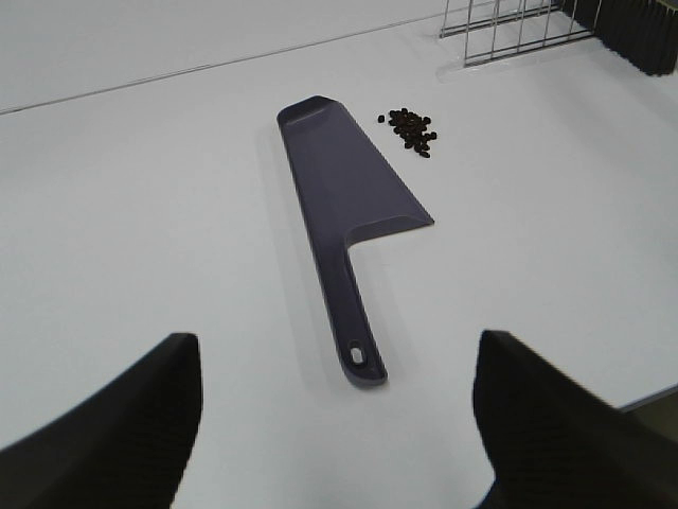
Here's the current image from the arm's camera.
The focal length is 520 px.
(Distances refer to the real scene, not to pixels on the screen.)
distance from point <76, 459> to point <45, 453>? 0.5 cm
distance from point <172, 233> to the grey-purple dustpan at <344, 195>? 17.0 cm
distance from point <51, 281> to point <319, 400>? 27.3 cm
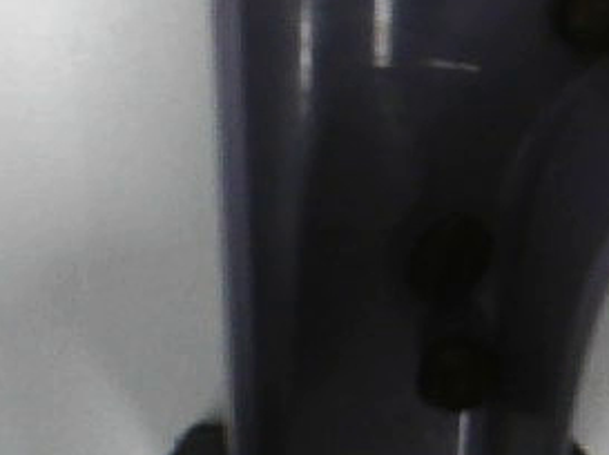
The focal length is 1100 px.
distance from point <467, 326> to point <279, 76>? 3.1 cm
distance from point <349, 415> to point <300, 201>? 2.4 cm
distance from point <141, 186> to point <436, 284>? 3.0 cm
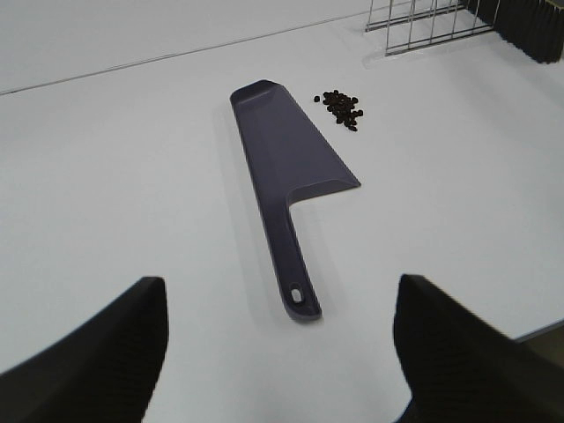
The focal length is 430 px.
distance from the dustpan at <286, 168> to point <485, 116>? 25.8 cm
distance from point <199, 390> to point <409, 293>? 29.8 cm
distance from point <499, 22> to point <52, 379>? 74.5 cm
